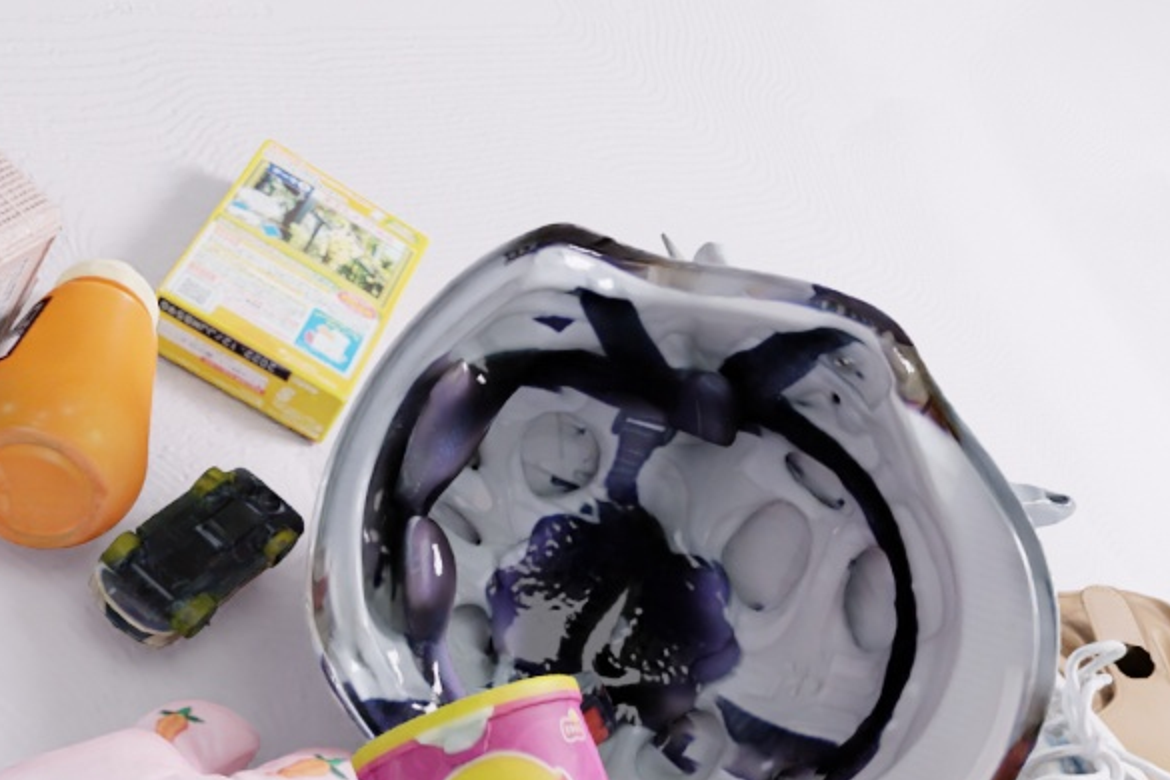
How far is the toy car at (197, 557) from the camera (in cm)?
66.0
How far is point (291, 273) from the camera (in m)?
0.77
